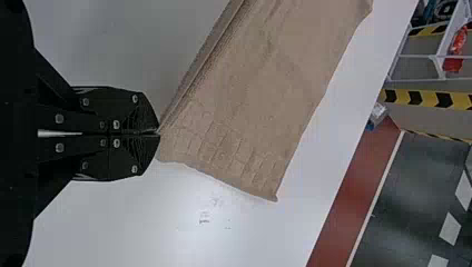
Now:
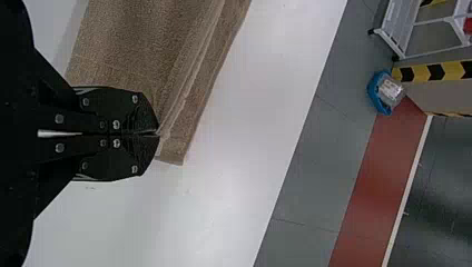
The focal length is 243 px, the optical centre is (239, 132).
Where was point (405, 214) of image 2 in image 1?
[372, 216]
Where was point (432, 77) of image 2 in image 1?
[411, 101]
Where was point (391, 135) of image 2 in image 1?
[370, 147]
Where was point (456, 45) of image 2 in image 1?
[435, 77]
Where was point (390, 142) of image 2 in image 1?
[368, 154]
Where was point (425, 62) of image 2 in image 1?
[407, 88]
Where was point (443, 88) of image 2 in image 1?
[419, 111]
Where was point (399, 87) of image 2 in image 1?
[383, 107]
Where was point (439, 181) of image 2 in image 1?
[402, 188]
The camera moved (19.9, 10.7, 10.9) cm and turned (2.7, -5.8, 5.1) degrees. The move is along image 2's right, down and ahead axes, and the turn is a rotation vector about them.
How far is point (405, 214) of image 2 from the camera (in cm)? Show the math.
In image 1: (372, 216)
Lens distortion: small
Corrected for the turn = (372, 216) rotated by (-2.7, 5.8, -5.1) degrees = (417, 221)
Disparity in x = 417 − 405 = 12 px
Pixels from centre = 417 − 239 = 178 px
Depth = (focal length × move right − pixels from centre × move ahead) ÷ disparity = (243 × 19.9 − 178 × 10.9) ÷ 12 = (4835.7 − 1940.2) ÷ 12 = 2895.5 ÷ 12 = 241.3 cm
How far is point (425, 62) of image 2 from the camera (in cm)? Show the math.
In image 1: (407, 88)
Lens distortion: small
Corrected for the turn = (407, 88) rotated by (-2.7, 5.8, -5.1) degrees = (440, 80)
Disparity in y = 80 − 62 = 18 px
Pixels from centre = 80 − 132 = -52 px
Depth = (focal length × move down − pixels from centre × move ahead) ÷ disparity = (243 × 10.7 − (-52) × 10.9) ÷ 18 = (2600.1 − (-566.8)) ÷ 18 = 3166.9 ÷ 18 = 175.9 cm
